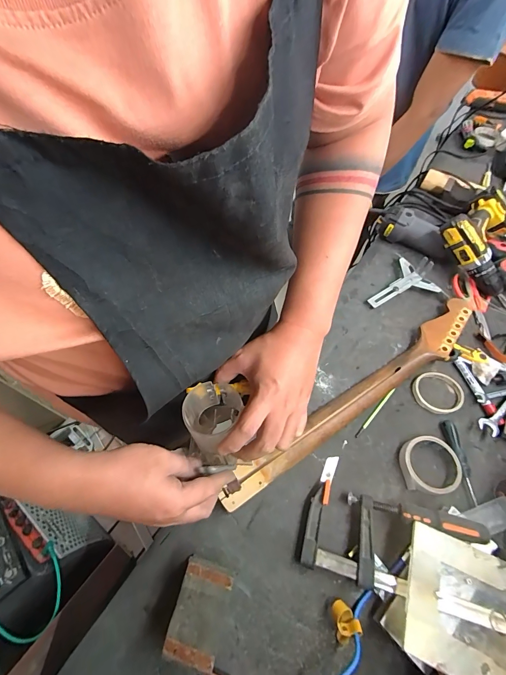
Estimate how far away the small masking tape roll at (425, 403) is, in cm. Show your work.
Edges: (411, 393), (464, 393)
True size: about 10.0 cm
Size in pixels = 464 - 411 = 53 px
Focal length: about 310 px
Depth = focal length * true size / size in pixels = 310 * 10.0 / 53 = 58.5 cm
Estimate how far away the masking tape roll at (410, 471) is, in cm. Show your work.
Edges: (398, 465), (461, 465)
True size: about 10.6 cm
Size in pixels = 461 - 398 = 63 px
Depth = focal length * true size / size in pixels = 310 * 10.6 / 63 = 52.2 cm
